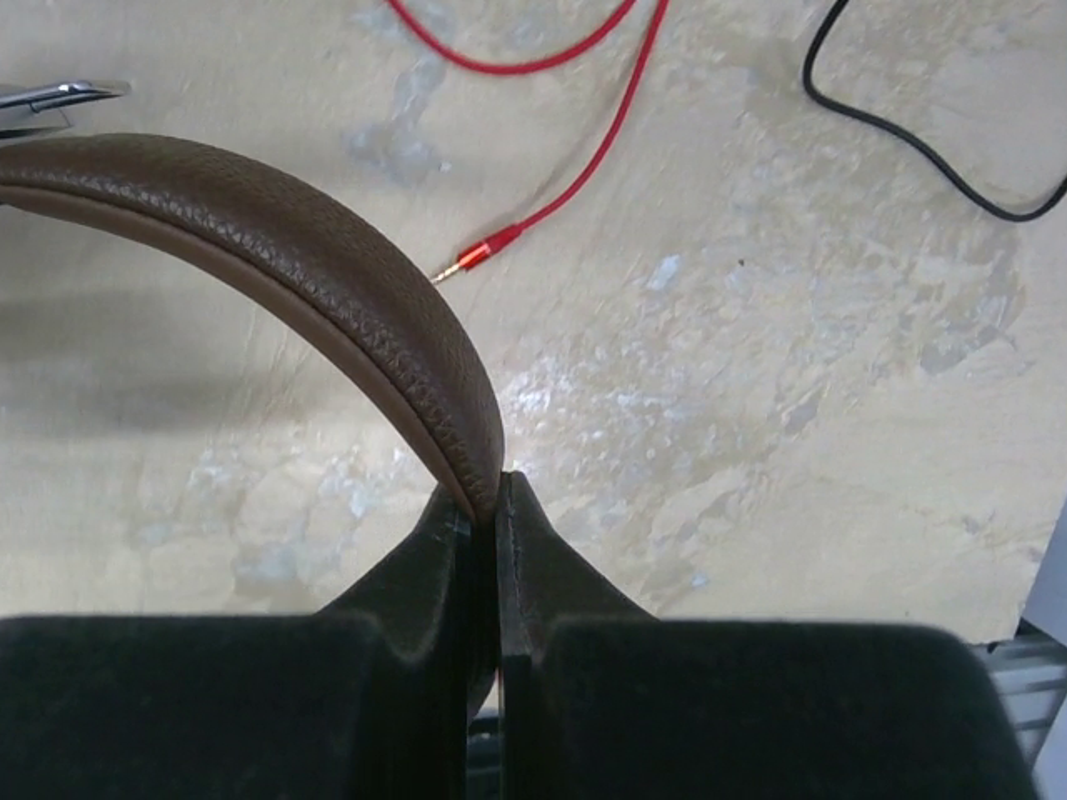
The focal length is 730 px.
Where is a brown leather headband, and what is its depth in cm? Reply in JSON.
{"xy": [170, 192], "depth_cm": 10.1}
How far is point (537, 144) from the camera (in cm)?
25.3
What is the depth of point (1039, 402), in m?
0.349
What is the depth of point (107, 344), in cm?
24.7
